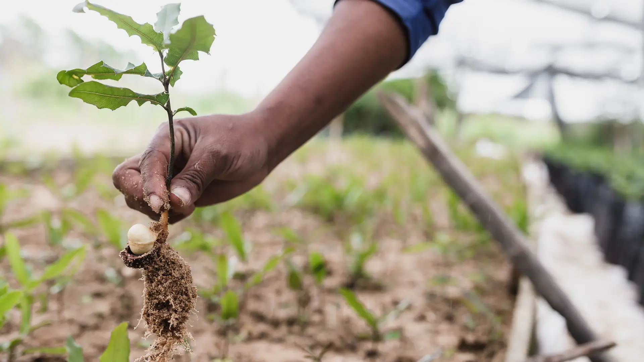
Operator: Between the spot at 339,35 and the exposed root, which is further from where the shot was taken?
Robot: The spot at 339,35
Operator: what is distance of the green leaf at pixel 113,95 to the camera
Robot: ~14.9 inches
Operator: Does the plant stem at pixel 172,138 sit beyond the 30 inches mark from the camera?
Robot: No
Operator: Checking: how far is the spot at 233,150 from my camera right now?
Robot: ~18.2 inches
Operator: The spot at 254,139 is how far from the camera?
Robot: ~19.2 inches
